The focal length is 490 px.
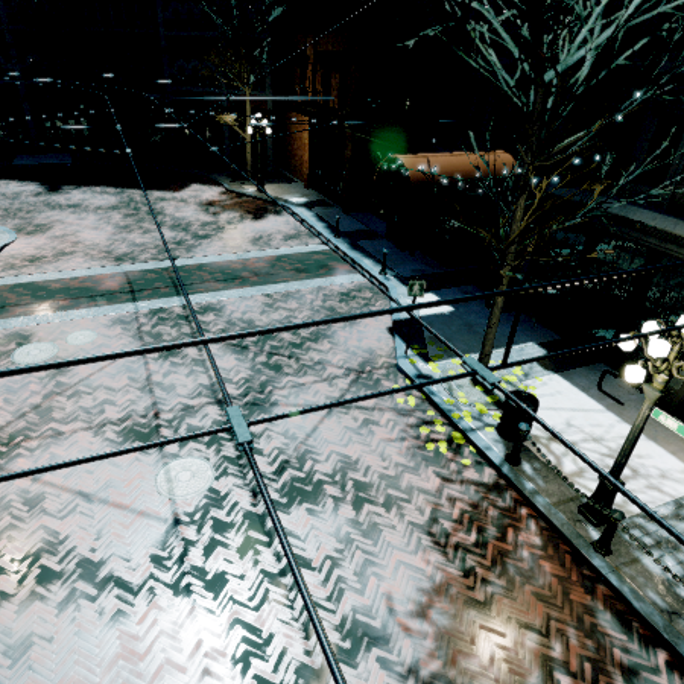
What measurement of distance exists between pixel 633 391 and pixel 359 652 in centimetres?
879

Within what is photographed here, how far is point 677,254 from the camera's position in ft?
33.8

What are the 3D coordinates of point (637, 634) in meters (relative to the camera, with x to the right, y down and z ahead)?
(3.94, 3.93, 6.65)

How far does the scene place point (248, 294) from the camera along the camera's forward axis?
49.4 feet

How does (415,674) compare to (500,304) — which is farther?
(500,304)

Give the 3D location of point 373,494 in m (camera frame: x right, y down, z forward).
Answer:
(0.52, 2.66, 8.41)

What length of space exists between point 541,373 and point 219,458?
7.77 m

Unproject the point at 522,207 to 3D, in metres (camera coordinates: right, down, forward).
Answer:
(3.26, -2.44, 9.17)

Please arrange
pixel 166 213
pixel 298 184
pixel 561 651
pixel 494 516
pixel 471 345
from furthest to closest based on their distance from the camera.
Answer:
pixel 298 184, pixel 166 213, pixel 471 345, pixel 494 516, pixel 561 651

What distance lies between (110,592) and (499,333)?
10.9 m

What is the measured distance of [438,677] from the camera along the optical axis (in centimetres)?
596

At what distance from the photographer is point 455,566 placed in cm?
732

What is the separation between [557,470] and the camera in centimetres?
820

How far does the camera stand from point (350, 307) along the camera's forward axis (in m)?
14.7

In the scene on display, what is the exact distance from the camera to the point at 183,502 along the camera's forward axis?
7944 millimetres

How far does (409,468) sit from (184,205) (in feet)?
62.0

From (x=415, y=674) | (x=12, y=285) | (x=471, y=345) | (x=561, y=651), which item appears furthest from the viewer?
(x=12, y=285)

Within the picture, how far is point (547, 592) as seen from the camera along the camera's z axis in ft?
23.2

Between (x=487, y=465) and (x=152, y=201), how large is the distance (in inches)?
823

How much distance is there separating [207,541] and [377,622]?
110 inches

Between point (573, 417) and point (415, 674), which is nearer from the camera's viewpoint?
point (415, 674)

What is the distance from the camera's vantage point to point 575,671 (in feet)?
20.2

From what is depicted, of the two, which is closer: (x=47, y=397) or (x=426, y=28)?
(x=47, y=397)
